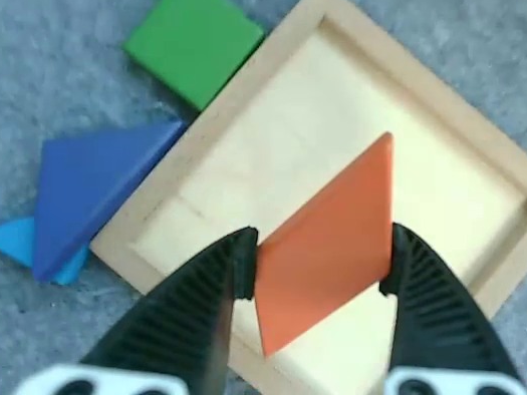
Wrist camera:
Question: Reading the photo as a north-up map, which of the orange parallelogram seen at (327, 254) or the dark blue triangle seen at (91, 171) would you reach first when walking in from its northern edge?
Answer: the dark blue triangle

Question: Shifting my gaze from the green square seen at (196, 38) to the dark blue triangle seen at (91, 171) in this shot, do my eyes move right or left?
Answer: left

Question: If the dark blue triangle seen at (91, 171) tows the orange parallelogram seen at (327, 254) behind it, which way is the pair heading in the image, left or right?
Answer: left

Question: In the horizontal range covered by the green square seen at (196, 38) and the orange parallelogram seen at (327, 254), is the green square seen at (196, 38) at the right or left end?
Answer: left

